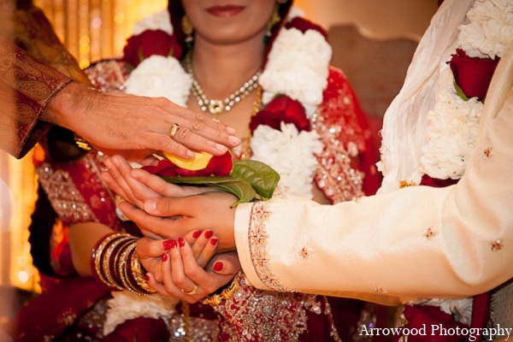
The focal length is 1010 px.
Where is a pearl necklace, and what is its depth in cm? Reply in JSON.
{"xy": [220, 103], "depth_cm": 126.9}
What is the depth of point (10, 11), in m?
1.153
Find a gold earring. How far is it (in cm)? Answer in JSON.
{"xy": [272, 22], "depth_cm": 129.1}
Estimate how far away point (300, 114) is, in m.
1.223
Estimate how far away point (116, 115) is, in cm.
104.8
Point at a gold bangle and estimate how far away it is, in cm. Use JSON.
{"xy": [108, 260], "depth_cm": 111.7}
